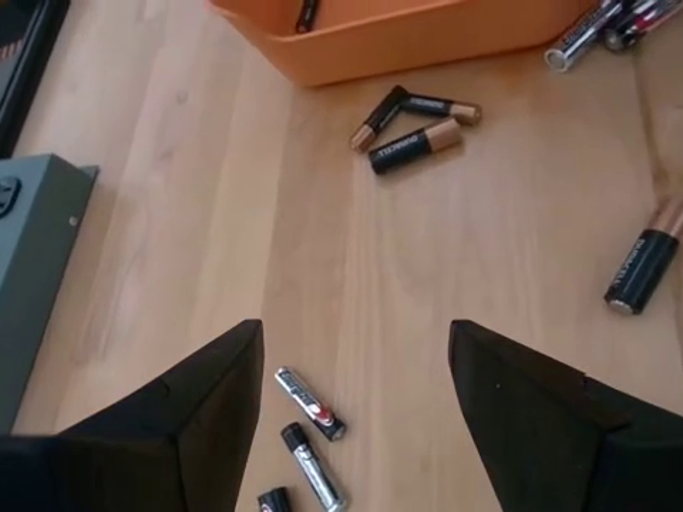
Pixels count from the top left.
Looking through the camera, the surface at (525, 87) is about 23.8 centimetres away.
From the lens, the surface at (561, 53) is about 22.8 centimetres away.
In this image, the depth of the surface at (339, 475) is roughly 20.4 centimetres.
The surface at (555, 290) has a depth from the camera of 19.9 centimetres.
